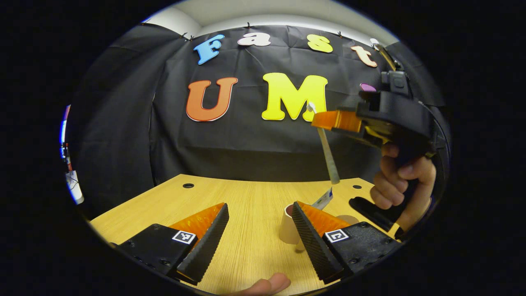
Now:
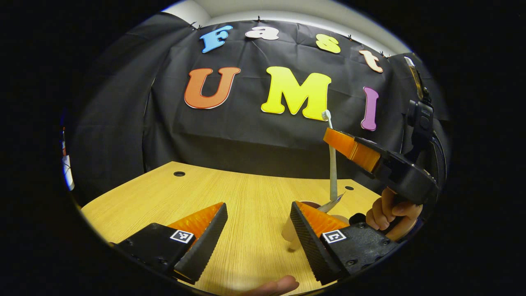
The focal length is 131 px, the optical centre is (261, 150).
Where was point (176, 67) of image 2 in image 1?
[175, 81]
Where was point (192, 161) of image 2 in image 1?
[200, 173]
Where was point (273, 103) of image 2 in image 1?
[273, 110]
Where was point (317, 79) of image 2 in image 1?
[314, 82]
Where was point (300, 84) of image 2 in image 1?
[297, 88]
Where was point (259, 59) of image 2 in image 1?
[255, 66]
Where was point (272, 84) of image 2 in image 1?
[270, 91]
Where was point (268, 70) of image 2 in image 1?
[264, 77]
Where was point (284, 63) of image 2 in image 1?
[280, 69]
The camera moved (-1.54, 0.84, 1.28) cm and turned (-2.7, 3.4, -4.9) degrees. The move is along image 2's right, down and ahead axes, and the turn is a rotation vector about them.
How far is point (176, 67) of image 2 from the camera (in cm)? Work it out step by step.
Same point in image 1: (175, 81)
Lens distortion: too large to triangulate
Estimated depth ~ 47.3 cm
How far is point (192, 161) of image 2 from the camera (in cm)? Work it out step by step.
Same point in image 1: (200, 173)
Lens distortion: too large to triangulate
Estimated depth ~ 57.9 cm
